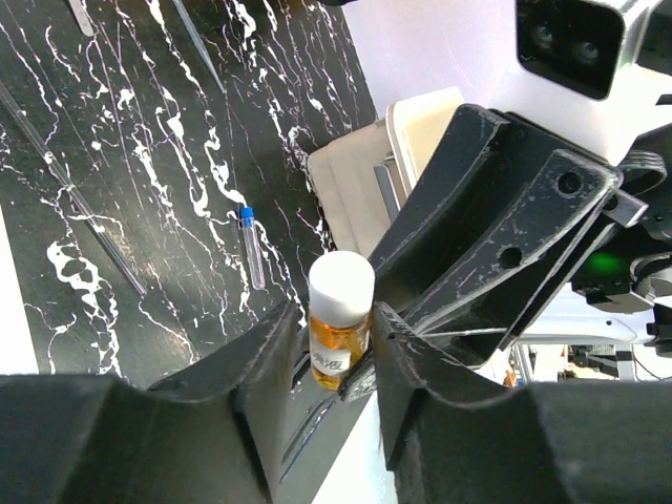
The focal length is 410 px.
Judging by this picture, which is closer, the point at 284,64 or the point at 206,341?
the point at 206,341

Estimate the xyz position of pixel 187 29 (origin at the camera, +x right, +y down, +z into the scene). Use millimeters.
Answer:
(-149, -224, 401)

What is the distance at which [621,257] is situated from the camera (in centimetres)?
24.9

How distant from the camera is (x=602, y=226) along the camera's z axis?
0.519ft

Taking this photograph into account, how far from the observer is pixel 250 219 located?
431 mm

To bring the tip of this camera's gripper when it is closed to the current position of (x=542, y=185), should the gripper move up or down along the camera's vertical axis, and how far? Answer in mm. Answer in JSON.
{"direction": "up", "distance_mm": 45}

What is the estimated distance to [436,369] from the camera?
8.4 cm

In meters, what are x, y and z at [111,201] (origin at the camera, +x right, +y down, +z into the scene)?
(-0.178, -0.043, 0.320)

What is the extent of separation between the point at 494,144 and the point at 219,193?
0.997ft

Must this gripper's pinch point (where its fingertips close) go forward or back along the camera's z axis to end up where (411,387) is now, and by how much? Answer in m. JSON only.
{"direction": "back", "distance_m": 0.076}

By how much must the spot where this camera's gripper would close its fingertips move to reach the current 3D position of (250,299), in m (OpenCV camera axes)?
(-0.089, 0.026, 0.277)

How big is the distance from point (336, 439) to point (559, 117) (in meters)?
0.457

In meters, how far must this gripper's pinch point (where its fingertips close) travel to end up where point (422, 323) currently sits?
0.034

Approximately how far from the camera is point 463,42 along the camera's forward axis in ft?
2.179

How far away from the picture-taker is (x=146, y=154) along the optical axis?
1.146 feet

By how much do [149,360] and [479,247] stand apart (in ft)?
0.927

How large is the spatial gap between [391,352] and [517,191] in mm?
105

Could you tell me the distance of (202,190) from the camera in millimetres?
392

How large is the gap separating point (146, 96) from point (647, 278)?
40.5cm

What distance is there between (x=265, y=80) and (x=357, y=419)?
1.477ft

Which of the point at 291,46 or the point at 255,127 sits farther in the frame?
the point at 291,46

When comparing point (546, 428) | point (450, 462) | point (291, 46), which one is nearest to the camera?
point (546, 428)

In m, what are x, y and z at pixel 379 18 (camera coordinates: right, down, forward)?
(0.072, -0.409, 0.699)

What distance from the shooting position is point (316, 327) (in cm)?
13.6

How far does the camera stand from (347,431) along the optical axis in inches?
20.75

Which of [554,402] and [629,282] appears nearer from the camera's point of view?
[554,402]

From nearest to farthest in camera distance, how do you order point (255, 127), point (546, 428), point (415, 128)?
1. point (546, 428)
2. point (255, 127)
3. point (415, 128)
